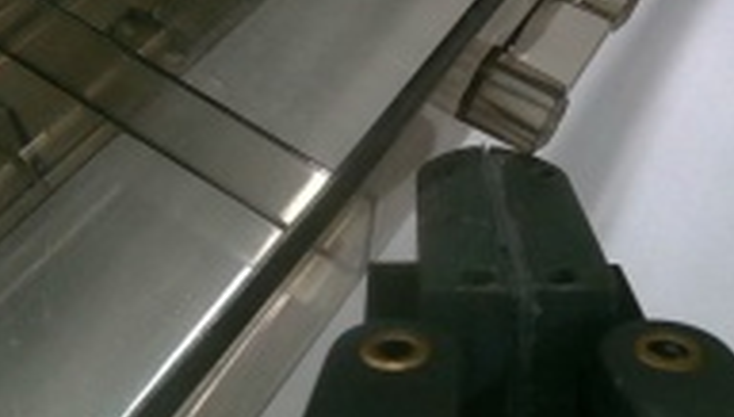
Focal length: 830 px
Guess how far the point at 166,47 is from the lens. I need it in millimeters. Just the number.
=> 157
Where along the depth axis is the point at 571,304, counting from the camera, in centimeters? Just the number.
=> 7.7
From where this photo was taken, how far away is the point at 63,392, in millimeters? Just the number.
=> 130
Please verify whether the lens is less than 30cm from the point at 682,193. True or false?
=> True.
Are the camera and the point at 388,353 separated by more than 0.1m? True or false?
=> False.
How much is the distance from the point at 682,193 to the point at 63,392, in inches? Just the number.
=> 4.5
